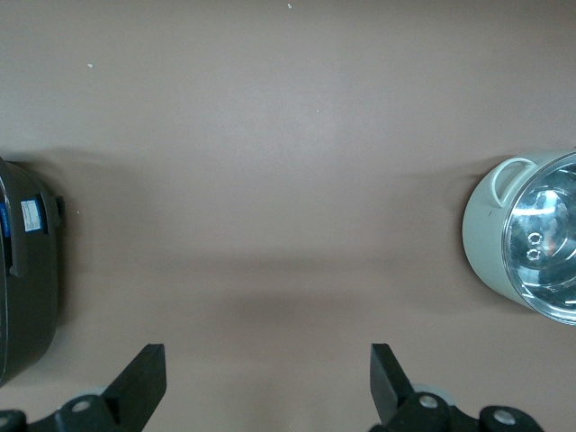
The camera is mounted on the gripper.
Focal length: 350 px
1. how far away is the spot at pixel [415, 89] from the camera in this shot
57.0 cm
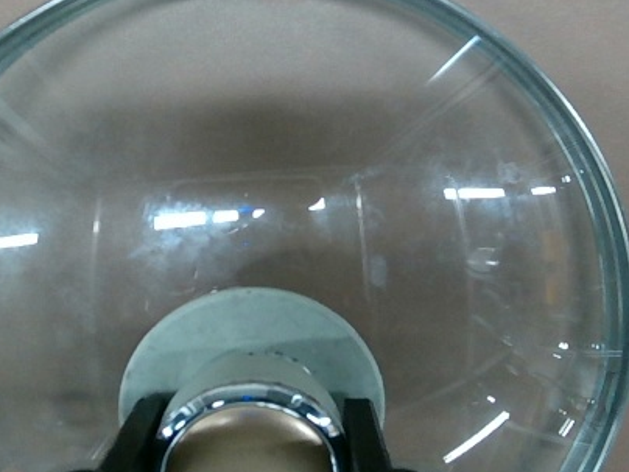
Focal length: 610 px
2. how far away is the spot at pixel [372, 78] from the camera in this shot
19.3 cm
